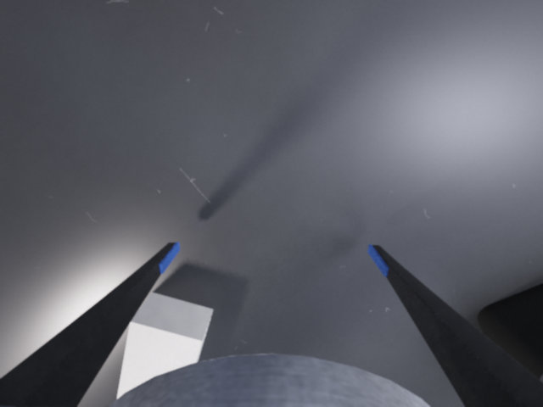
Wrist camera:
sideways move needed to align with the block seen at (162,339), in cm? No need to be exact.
Left: 6 centimeters

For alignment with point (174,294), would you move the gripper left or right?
Left

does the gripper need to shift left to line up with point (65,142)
Yes

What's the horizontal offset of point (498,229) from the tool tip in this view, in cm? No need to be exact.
Right: 12 centimeters

